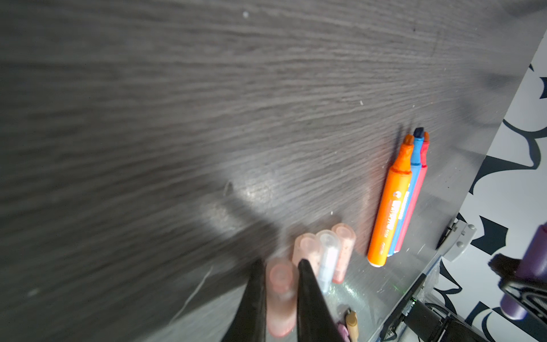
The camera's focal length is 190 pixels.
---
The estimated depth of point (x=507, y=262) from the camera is 18 centimetres.
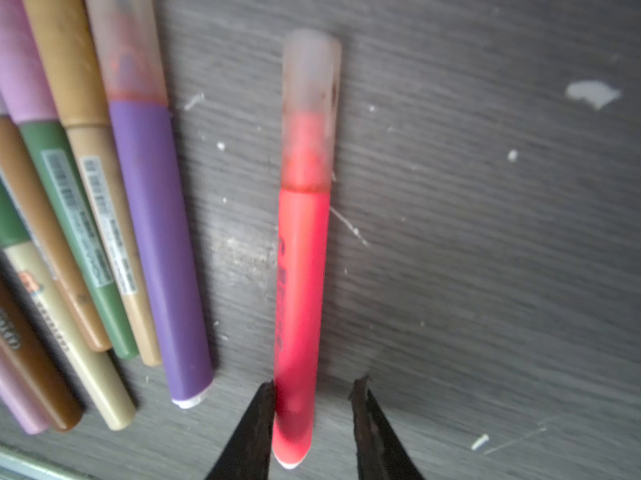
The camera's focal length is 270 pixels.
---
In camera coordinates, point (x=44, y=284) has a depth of 9 centimetres.
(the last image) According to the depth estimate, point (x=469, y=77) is 7 centimetres from the camera.
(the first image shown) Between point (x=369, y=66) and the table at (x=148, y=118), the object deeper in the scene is point (x=369, y=66).
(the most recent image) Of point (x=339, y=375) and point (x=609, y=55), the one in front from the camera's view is point (x=609, y=55).
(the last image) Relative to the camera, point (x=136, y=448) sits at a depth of 13 centimetres.
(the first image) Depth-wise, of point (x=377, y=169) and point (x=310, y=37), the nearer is point (x=310, y=37).
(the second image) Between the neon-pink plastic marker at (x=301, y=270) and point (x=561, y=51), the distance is 9 centimetres.
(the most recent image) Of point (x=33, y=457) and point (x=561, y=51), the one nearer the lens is point (x=561, y=51).
